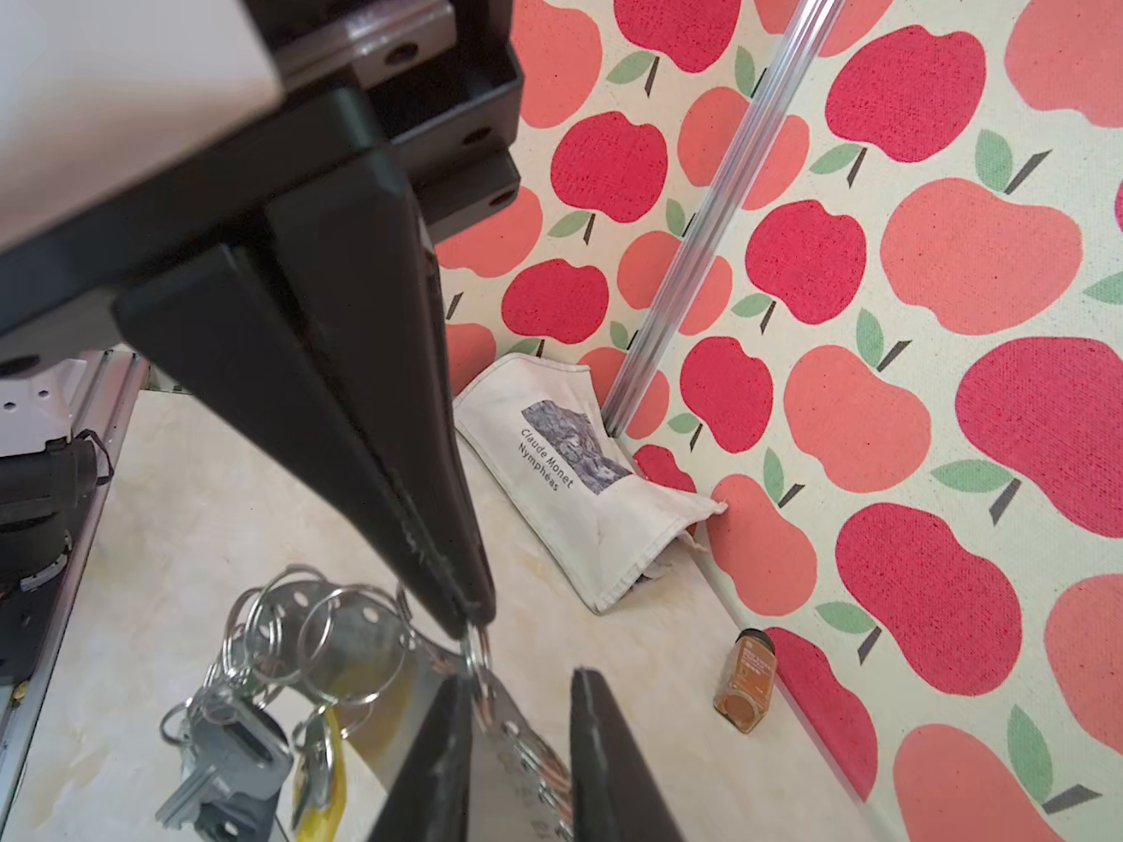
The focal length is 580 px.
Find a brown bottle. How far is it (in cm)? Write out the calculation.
Position in the image: (747, 671)
Endpoints: (735, 725), (761, 631)
Apparent size = √((761 - 735)² + (725 - 631)²) = 98 px
Actual size ≈ 10.5 cm
Depth = focal length × actual size / apparent size = 580 × 10.5 / 98 = 62.1 cm
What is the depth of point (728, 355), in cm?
85.9
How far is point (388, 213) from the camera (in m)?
0.084
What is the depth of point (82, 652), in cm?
44.2
